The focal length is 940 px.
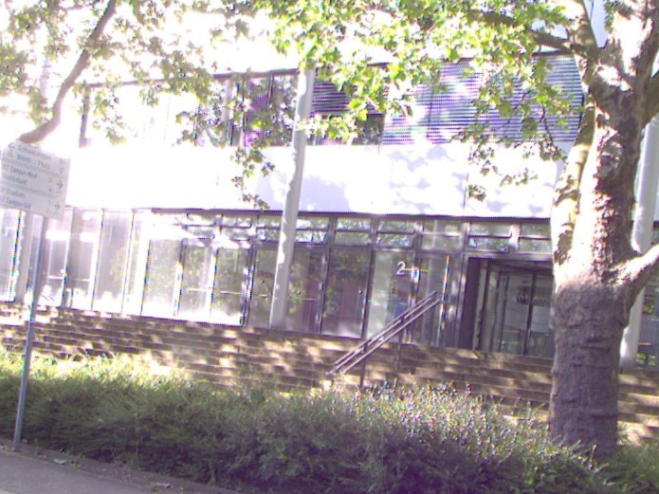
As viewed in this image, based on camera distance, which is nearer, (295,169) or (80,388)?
(80,388)

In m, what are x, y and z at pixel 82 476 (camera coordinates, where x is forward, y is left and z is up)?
(9.99, 2.71, -2.42)

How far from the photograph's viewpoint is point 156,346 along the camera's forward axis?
19999 mm

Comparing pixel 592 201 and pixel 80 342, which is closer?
pixel 592 201

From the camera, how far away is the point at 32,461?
10.6 metres

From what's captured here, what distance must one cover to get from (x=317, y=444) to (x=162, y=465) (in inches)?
85.2

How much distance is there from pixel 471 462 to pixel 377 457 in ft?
2.94

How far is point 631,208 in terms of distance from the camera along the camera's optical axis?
8885 mm

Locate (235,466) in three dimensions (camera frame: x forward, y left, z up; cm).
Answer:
(963, 99, -222)

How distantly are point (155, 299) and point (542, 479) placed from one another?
21.4 metres

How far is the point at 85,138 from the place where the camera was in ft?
98.0

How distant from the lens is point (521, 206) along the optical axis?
72.7 ft

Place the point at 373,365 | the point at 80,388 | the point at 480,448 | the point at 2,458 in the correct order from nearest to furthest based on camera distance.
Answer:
1. the point at 480,448
2. the point at 2,458
3. the point at 80,388
4. the point at 373,365

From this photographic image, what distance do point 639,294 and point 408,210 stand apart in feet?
48.9

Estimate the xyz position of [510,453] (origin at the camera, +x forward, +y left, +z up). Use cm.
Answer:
(855, -168, -184)

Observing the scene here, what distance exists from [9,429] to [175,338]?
30.4ft

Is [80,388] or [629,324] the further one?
[80,388]

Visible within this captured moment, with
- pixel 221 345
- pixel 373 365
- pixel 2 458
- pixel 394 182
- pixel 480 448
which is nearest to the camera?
pixel 480 448

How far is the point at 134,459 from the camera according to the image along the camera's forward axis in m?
10.4

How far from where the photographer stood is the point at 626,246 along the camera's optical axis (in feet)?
29.1

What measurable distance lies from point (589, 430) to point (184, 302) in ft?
70.4

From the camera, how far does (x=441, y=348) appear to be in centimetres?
1870

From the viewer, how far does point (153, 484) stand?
10011mm
